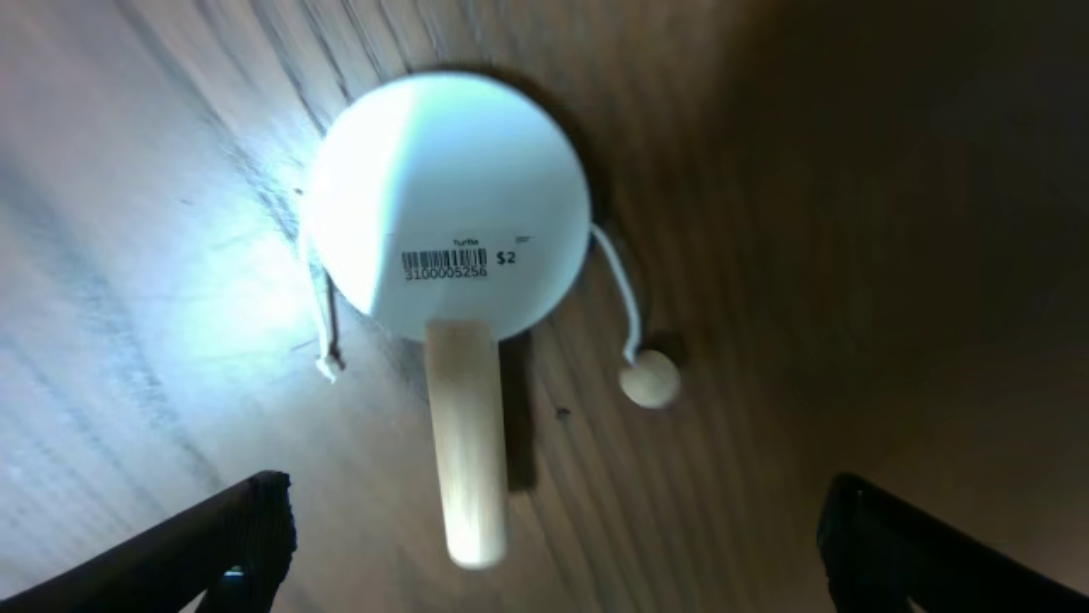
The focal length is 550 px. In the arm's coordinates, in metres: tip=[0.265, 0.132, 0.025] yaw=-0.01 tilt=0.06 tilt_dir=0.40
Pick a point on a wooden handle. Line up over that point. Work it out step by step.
Wooden handle: at (463, 351)
Where the gripper would land: (534, 387)
Error right in the picture ≈ -0.014 m
Error up in the picture ≈ 0.016 m
Picture right, in the arm's axes = (cos(yaw), sin(yaw)) = (cos(-0.01), sin(-0.01)) = (1.000, -0.010)
Picture up, in the arm's axes = (-sin(yaw), cos(yaw)) = (0.010, 1.000)
Move = error right * picture right + error up * picture up = -0.014 * (1.000, -0.010) + 0.016 * (0.010, 1.000) = (-0.014, 0.016) m
New position = tip + move = (0.265, 0.132) + (-0.014, 0.016) = (0.251, 0.148) m
Distance to move = sqrt((-0.014)^2 + 0.016^2) = 0.021 m
Already lined up (within 0.02 m)? 0.021 >= 0.02, so no
